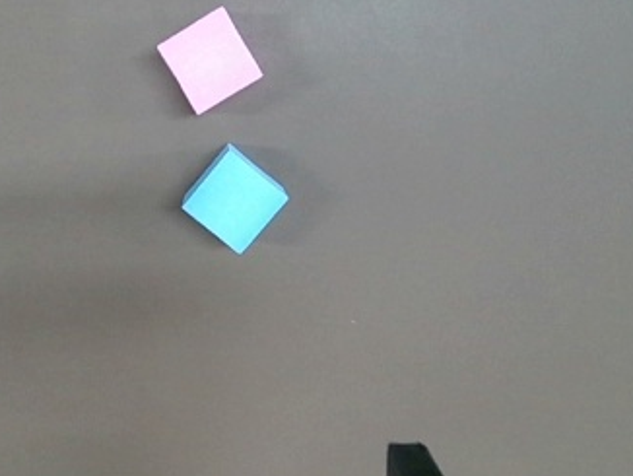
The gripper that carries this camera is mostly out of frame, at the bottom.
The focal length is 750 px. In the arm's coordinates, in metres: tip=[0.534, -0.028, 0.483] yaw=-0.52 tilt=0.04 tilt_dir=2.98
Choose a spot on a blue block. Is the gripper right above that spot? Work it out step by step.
Blue block: at (235, 197)
Where the gripper would land: (219, 190)
Error right in the picture ≈ 0.012 m
Error up in the picture ≈ -0.006 m
Picture right, in the arm's axes = (cos(yaw), sin(yaw)) = (cos(-0.52), sin(-0.52)) = (0.868, -0.497)
Picture up, in the arm's axes = (-sin(yaw), cos(yaw)) = (0.497, 0.868)
Move = error right × picture right + error up × picture up = 0.012 × (0.868, -0.497) + (-0.006) × (0.497, 0.868) = (0.007, -0.011) m
Goal = tip + move = (0.534, -0.028) + (0.007, -0.011) = (0.541, -0.039) m
Distance to move = √(0.007² + (-0.011)²) = 0.013 m
Lined up (within 0.02 m)? 0.013 < 0.02, so yes
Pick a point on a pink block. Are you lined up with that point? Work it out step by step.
Pink block: at (208, 61)
Where the gripper would land: (219, 190)
Error right in the picture ≈ -0.007 m
Error up in the picture ≈ 0.099 m
Picture right, in the arm's axes = (cos(yaw), sin(yaw)) = (cos(-0.52), sin(-0.52)) = (0.868, -0.497)
Picture up, in the arm's axes = (-sin(yaw), cos(yaw)) = (0.497, 0.868)
Move = error right × picture right + error up × picture up = -0.007 × (0.868, -0.497) + 0.099 × (0.497, 0.868) = (0.043, 0.089) m
Goal = tip + move = (0.534, -0.028) + (0.043, 0.089) = (0.577, 0.061) m
Distance to move = √(0.043² + 0.089²) = 0.099 m
Lined up (within 0.02 m)? 0.099 ≥ 0.02, so no
